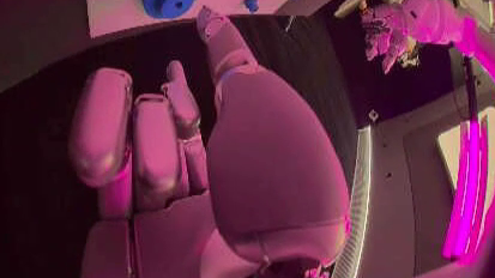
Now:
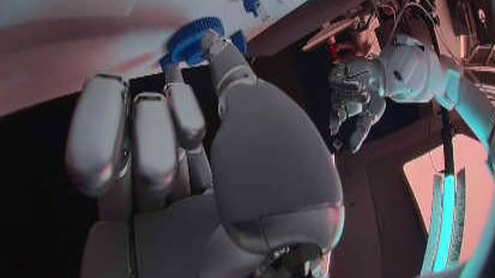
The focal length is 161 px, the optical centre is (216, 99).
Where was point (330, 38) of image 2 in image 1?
[361, 3]
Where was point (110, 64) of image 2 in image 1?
out of view
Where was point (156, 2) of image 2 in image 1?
out of view
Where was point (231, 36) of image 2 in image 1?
out of view
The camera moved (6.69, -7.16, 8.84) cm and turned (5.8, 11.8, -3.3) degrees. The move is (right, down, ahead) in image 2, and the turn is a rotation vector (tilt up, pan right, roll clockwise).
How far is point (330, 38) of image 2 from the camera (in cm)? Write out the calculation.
Same point in image 1: (361, 3)
Lens distortion: too large to triangulate
Estimated depth ≈ 126.2 cm
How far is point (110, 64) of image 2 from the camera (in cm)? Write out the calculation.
Same point in image 1: out of view, so can't triangulate
Estimated depth ≈ 12.8 cm
